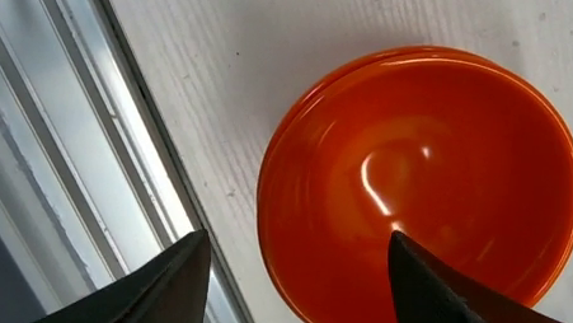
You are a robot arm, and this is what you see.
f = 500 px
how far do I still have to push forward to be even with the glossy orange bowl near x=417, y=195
0.047 metres
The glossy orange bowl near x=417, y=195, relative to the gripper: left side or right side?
right
